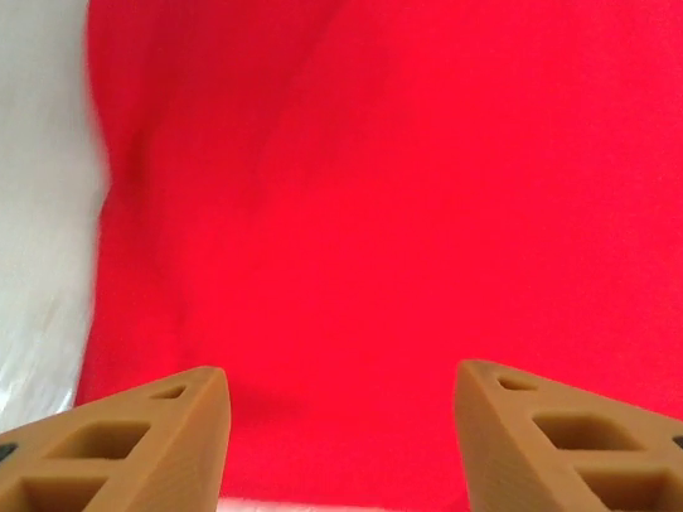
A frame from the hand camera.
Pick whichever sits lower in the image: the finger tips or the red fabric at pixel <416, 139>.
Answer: the finger tips
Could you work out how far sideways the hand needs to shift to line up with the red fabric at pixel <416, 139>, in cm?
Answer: 3.2 to the right
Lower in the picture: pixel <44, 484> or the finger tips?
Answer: pixel <44, 484>
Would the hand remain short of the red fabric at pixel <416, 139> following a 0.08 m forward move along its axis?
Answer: yep
